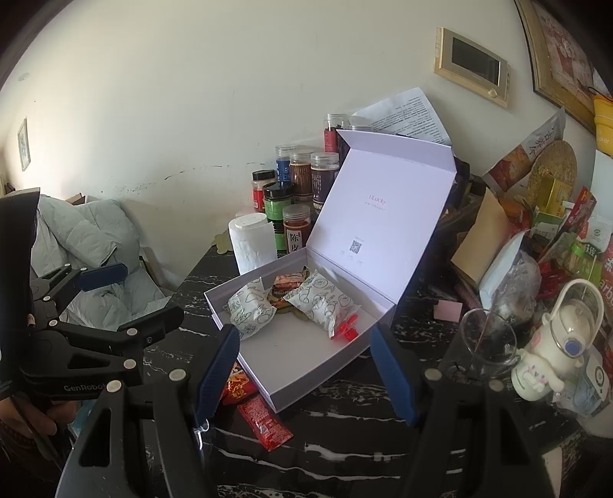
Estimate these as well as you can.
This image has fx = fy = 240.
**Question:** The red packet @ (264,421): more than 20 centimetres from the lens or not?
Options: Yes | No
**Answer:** Yes

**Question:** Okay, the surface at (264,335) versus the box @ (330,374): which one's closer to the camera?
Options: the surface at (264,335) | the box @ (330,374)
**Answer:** the box @ (330,374)

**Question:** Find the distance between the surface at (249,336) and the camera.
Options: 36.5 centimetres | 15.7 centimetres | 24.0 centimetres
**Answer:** 36.5 centimetres

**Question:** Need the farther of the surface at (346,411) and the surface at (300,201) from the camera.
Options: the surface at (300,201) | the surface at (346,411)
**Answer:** the surface at (300,201)

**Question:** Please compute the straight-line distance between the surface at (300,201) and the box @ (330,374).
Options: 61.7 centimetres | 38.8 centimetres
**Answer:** 38.8 centimetres

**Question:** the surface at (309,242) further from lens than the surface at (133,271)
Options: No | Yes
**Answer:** No

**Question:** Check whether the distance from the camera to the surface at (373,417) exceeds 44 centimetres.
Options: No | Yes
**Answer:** No

